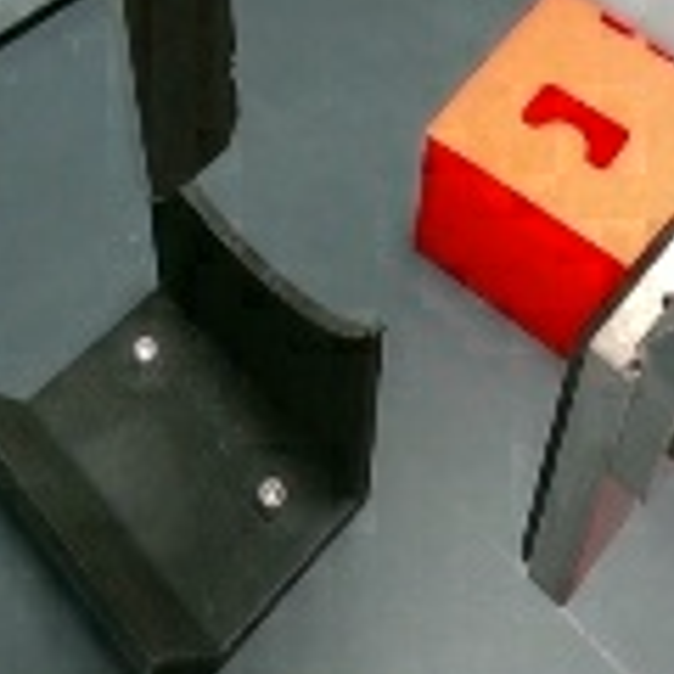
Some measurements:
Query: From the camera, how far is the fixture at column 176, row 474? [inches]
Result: 13.2 inches.
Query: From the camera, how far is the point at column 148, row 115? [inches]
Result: 6.2 inches.
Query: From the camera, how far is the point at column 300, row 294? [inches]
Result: 12.3 inches.
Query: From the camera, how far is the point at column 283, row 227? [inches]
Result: 16.4 inches.
